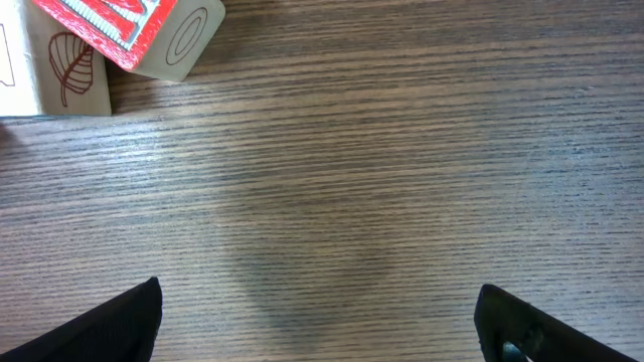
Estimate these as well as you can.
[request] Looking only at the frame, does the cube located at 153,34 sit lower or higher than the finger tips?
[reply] higher
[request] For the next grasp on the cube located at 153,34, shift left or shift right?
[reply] left
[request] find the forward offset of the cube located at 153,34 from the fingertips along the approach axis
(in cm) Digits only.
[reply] 1.6
